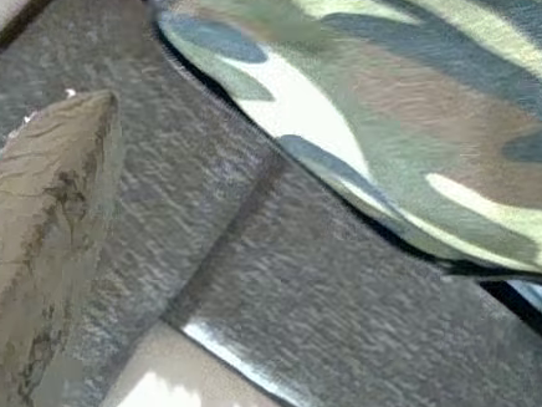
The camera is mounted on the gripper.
From the camera's point of view, is the point at 530,367 more than 1000 mm away? True or false?
Answer:
False
From the camera's point of view, is the point at 428,310 more than 400 mm away? True or false?
Answer:
True
From the camera's point of view, is the point at 146,309 more than 1100 mm away? True or false?
Answer:
False
From the camera's point of view, is the point at 144,72 more than 1000 mm away? True or false?
Answer:
False
From the camera's point of view, is the point at 280,197 more than 400 mm away? True or false?
Answer:
True
From the camera's point of view, is the point at 246,247 more than 1000 mm away? True or false?
Answer:
False
